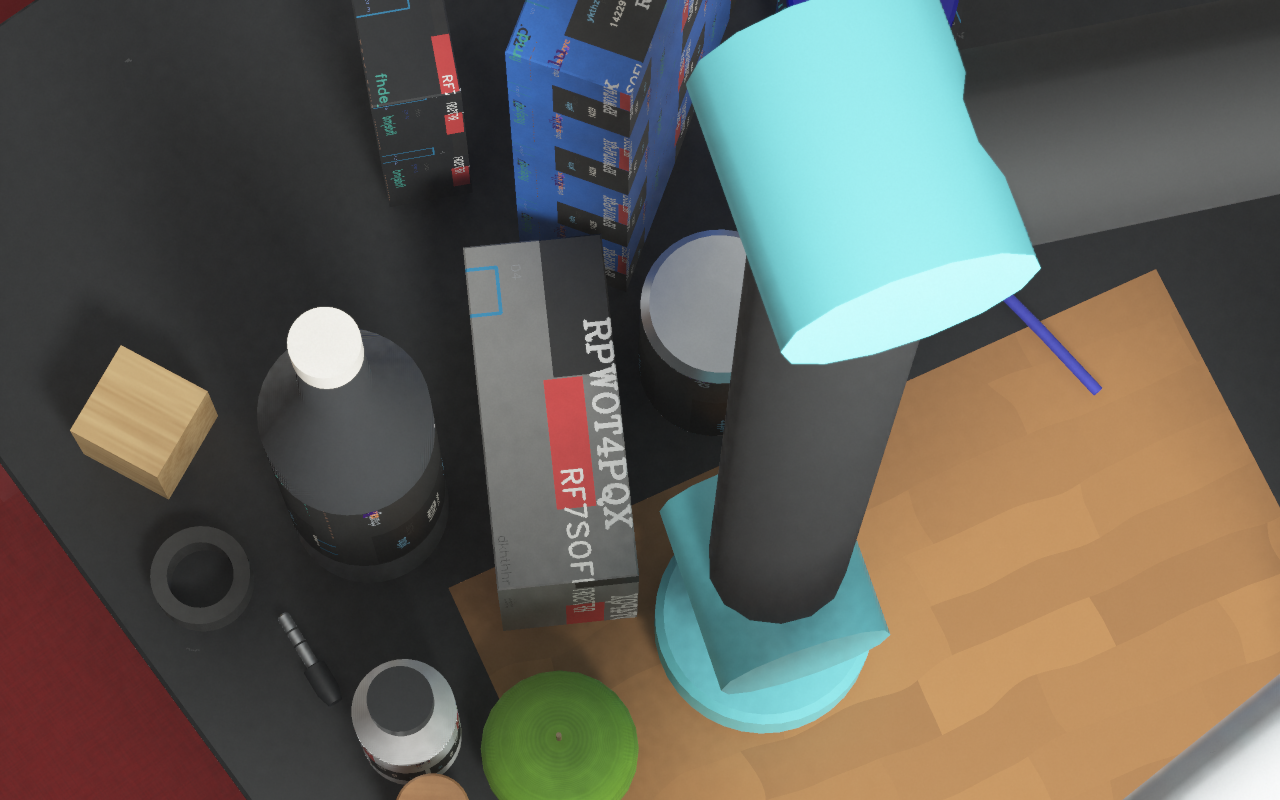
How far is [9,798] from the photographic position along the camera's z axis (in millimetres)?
2515

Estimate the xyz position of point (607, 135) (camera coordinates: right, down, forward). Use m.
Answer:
(-0.014, -0.114, 1.550)

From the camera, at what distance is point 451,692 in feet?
5.412

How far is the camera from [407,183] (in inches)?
68.98

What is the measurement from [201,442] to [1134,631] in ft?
1.514

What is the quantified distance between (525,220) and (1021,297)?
0.252 m

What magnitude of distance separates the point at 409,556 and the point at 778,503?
40.3 cm

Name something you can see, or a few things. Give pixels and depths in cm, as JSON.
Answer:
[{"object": "plug", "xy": [314, 668], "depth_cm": 171.4}]

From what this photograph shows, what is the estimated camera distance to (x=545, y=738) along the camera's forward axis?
1.650 m

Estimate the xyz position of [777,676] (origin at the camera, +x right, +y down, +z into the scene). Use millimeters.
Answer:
(61, 124, 1607)

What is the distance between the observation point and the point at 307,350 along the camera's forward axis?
145.4 cm

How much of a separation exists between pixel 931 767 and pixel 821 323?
73.1 cm

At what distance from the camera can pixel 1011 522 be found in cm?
174.7

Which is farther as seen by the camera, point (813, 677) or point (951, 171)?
point (813, 677)

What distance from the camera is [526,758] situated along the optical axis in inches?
64.98

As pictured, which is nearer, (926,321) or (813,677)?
(926,321)

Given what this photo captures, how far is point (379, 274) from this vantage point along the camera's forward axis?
177.5 centimetres

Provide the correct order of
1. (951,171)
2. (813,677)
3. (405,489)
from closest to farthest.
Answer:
(951,171), (405,489), (813,677)
